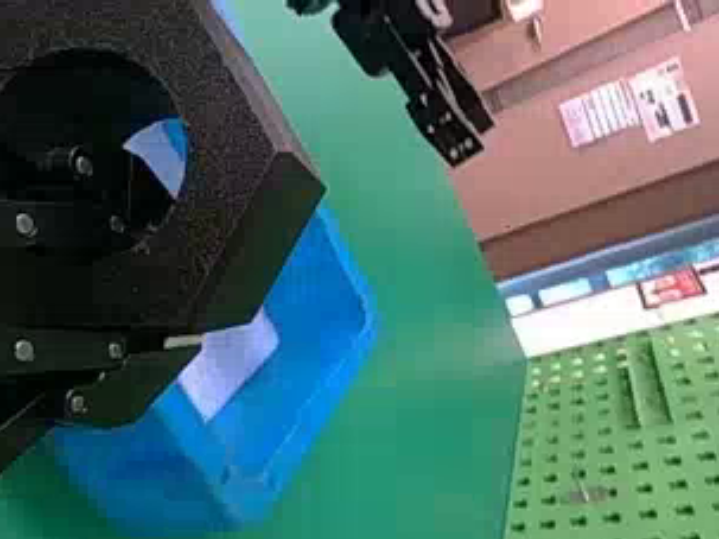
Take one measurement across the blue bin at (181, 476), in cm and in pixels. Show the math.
True size ≈ 24.8 cm
Edges: (108, 516), (370, 297)
Size in pixels = √((370 − 108)² + (516 − 297)²) = 341 px
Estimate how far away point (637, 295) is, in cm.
157.6
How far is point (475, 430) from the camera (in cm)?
87.3
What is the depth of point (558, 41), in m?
2.529
